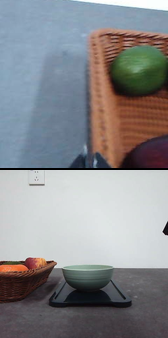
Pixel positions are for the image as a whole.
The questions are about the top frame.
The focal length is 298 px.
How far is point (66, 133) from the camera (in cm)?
31.3
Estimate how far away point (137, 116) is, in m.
0.33
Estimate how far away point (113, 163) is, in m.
0.20
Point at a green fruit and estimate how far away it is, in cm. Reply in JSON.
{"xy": [140, 70], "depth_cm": 33.3}
